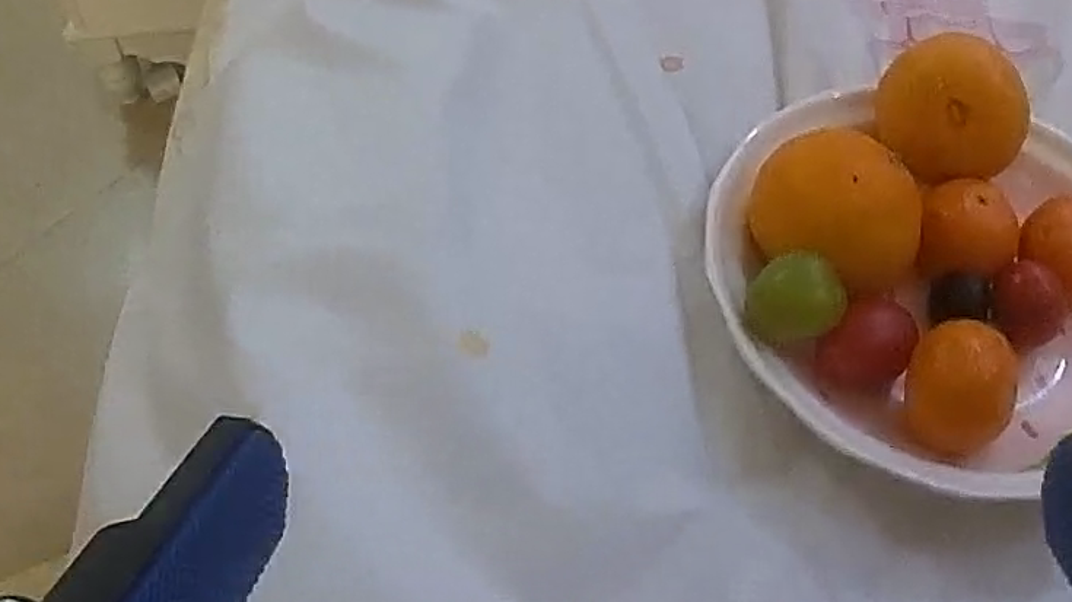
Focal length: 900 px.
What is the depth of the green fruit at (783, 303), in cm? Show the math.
True size ≈ 3.4 cm
Endpoints: (747, 322), (839, 275)
Apparent size = √((839 − 747)² + (322 − 275)²) = 103 px
Distance from the camera = focal length × true size / apparent size = 900 × 3.4 / 103 = 29.7 cm
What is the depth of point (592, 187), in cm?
33.3
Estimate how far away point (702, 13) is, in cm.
41.9
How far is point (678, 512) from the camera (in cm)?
25.6
